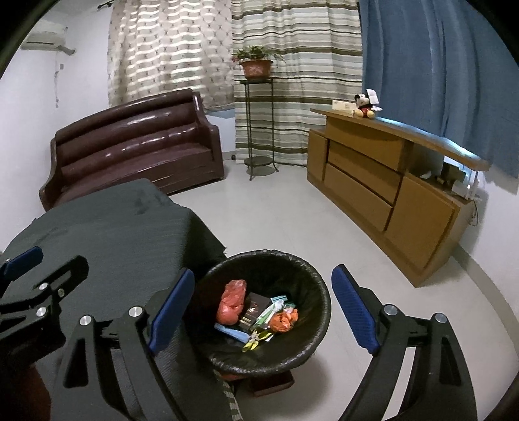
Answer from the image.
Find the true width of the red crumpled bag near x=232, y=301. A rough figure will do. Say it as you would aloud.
four centimetres
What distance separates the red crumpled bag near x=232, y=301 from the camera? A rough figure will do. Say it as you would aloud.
thirty-four centimetres
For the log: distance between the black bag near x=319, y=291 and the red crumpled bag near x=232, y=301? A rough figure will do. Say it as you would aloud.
sixteen centimetres
